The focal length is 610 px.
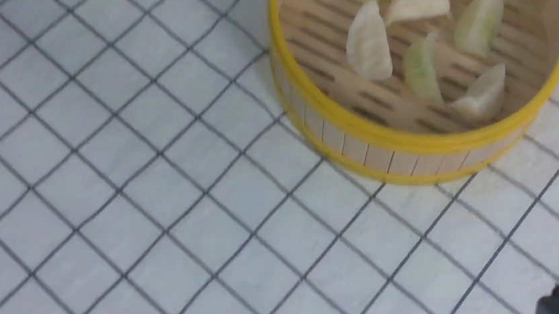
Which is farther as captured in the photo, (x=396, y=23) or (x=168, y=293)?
(x=396, y=23)

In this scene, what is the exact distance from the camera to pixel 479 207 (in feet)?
1.473

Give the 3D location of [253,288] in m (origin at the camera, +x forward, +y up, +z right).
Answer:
(0.431, -0.094, -0.018)

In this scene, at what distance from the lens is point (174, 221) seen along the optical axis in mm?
456

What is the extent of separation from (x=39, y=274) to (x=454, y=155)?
0.304 m

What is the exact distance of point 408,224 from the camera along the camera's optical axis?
446mm

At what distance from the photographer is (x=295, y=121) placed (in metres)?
0.477

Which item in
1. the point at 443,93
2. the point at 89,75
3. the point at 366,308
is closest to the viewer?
the point at 366,308

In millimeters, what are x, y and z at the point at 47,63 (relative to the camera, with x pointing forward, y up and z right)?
(524, 75, -188)

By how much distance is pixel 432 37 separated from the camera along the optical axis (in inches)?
19.16

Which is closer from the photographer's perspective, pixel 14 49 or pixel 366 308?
pixel 366 308

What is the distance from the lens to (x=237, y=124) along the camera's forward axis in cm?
49.0

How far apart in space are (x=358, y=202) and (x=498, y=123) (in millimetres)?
118

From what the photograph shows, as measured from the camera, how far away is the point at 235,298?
0.428 meters

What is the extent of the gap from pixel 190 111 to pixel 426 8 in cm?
20.6

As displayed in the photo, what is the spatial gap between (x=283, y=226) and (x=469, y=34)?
208 mm

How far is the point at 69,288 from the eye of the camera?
1.437 feet

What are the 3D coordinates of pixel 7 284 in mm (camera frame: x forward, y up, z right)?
(442, -90, -190)

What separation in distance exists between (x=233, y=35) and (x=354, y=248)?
0.213 metres

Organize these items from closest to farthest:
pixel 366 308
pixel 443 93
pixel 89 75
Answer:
1. pixel 366 308
2. pixel 443 93
3. pixel 89 75

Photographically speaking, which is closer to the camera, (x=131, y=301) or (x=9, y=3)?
(x=131, y=301)

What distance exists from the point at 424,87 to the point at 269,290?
0.638 feet

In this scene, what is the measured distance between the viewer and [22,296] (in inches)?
17.22
